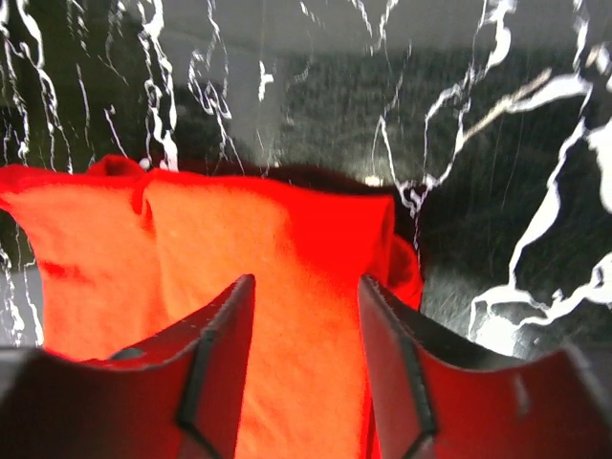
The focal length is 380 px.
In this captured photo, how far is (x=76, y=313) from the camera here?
255 millimetres

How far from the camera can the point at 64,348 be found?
26.5 centimetres

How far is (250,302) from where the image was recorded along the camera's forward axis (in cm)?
13.4

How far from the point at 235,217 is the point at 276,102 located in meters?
0.058

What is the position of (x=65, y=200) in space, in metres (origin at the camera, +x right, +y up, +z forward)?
(-0.135, 0.018, 0.205)

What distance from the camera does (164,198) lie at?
0.594ft

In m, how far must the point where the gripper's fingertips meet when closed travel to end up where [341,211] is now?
0.032

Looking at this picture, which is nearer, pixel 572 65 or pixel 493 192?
pixel 572 65

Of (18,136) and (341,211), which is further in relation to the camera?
(18,136)

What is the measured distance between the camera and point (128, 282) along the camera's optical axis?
0.226m

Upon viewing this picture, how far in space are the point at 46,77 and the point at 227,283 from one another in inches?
9.05

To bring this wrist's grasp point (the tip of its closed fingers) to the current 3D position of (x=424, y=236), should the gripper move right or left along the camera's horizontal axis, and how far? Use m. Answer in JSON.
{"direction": "right", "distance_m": 0.049}

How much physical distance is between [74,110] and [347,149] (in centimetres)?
22.0

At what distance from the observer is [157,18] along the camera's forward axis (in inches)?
7.97

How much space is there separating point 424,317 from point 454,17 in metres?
0.105

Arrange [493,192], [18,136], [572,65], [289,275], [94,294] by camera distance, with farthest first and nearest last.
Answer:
1. [18,136]
2. [94,294]
3. [289,275]
4. [493,192]
5. [572,65]

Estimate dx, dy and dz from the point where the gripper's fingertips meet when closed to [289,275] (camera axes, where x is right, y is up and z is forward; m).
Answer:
(-0.007, 0.001, 0.017)

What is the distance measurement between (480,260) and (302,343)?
3.40 inches

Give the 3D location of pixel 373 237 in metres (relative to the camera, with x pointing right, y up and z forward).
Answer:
(0.025, -0.002, 0.147)

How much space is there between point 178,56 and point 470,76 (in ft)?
0.498

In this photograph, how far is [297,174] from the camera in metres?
0.180

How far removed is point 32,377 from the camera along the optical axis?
0.114ft

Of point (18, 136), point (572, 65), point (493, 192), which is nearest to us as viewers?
point (572, 65)

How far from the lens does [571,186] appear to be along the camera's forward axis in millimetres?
124

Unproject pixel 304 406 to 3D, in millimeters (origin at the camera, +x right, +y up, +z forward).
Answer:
(-3, -86, 185)

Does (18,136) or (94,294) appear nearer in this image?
(94,294)

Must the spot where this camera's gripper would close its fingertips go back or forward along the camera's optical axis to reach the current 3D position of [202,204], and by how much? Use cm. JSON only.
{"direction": "forward", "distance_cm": 2.5}
